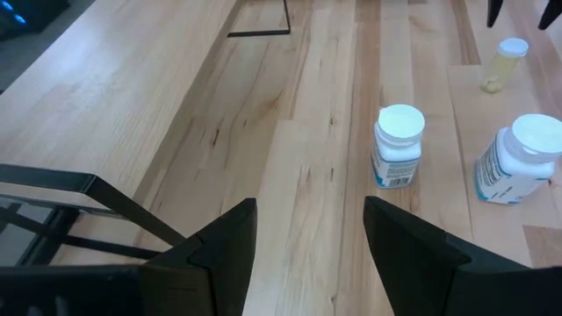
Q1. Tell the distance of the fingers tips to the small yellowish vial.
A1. 33.7 centimeters

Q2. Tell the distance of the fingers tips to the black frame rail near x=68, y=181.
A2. 12.9 centimeters

